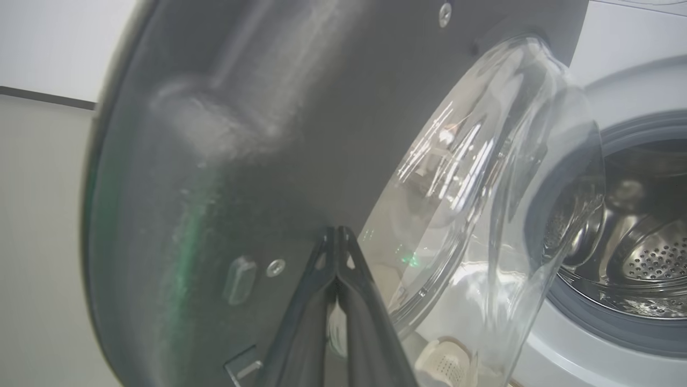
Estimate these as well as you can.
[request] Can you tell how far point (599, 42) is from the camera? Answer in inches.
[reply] around 11.3 inches
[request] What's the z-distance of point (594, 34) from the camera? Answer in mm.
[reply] around 289 millimeters
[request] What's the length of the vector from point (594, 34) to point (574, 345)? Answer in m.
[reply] around 0.435 meters
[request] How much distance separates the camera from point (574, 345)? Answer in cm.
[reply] around 39.1 centimeters
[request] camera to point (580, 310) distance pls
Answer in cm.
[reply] around 38.8 centimeters
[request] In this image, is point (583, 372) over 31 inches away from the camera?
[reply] nope
